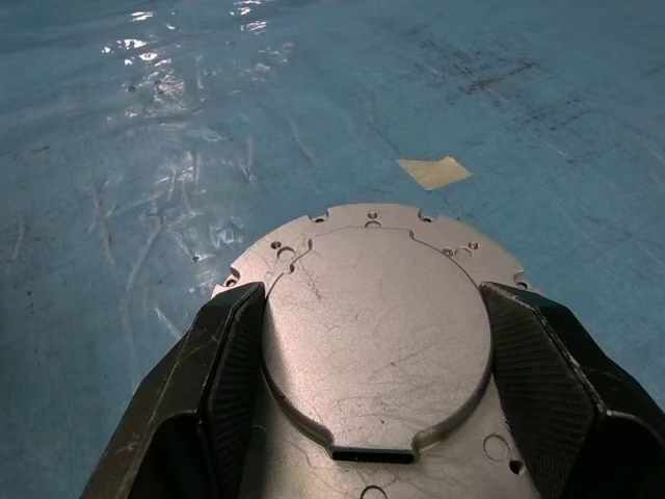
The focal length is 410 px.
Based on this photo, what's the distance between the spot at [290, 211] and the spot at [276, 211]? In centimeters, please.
0.6 cm

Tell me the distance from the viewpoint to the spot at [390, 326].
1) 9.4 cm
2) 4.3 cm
1) 9.4 cm

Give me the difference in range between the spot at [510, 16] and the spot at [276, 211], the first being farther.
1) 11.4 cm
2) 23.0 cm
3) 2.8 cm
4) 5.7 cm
1) 11.4 cm

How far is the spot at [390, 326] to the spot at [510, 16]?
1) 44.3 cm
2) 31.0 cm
2) 31.0 cm

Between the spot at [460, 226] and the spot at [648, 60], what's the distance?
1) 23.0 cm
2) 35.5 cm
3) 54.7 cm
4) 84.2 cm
1) 23.0 cm

